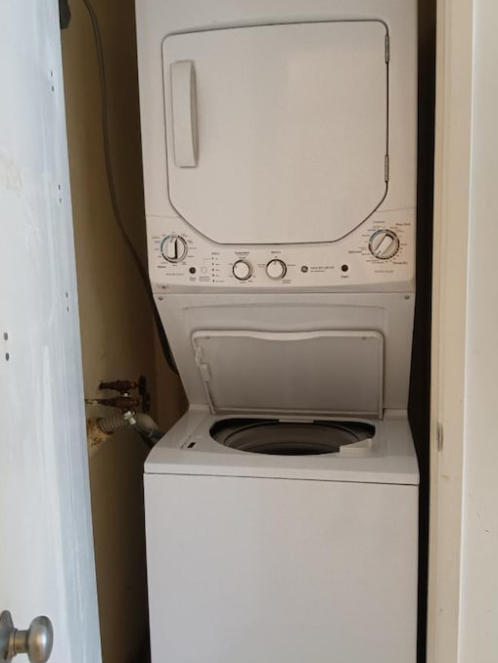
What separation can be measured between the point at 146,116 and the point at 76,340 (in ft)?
2.60

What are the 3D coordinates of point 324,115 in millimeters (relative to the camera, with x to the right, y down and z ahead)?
(180, -516, 1476)

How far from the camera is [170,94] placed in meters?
1.54

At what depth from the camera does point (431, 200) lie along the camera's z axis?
75.0 inches

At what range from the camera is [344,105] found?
4.81 feet

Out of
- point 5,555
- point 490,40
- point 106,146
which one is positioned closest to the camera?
point 5,555

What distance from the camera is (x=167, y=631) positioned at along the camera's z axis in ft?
5.39

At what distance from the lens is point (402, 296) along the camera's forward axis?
61.4 inches

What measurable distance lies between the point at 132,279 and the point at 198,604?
1.01m

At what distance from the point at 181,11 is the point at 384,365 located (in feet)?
3.43

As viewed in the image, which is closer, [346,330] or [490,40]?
[490,40]

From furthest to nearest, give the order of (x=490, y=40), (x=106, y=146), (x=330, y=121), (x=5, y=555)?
(x=106, y=146) → (x=330, y=121) → (x=490, y=40) → (x=5, y=555)

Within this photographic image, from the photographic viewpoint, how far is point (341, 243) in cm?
153

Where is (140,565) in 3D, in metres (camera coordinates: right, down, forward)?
(-0.36, 0.78, 2.14)

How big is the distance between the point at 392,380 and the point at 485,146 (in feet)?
2.41

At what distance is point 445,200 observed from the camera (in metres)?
1.27

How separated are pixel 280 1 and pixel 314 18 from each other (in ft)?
0.30

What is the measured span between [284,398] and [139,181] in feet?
2.88

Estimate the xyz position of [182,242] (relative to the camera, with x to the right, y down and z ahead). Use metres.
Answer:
(-0.17, -0.23, 1.60)

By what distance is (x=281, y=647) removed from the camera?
1.58 m

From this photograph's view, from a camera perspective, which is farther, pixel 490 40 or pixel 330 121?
pixel 330 121

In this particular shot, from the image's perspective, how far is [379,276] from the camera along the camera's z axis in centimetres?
153
